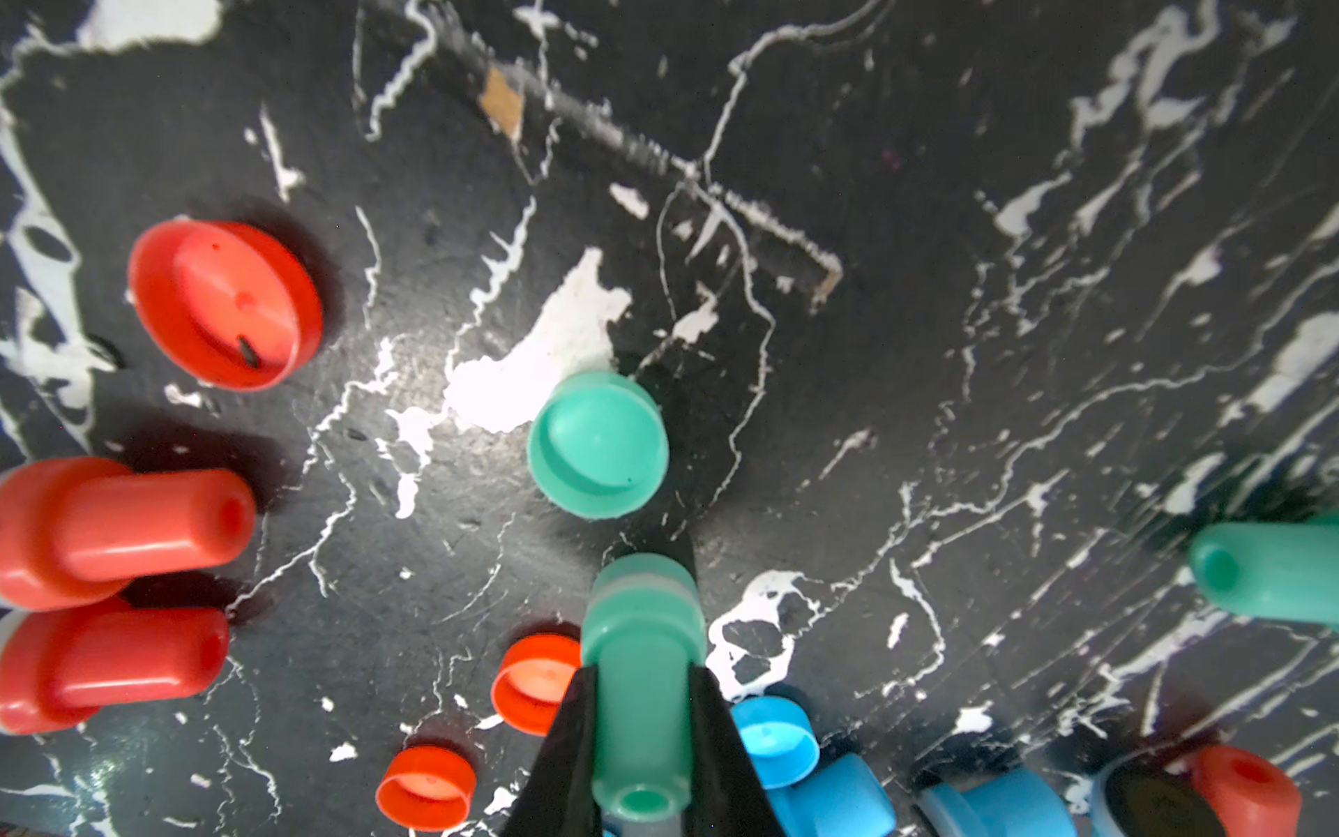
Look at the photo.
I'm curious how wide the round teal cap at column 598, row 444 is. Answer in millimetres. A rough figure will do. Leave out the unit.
26
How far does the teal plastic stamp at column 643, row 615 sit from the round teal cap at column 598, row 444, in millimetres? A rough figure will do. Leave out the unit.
32
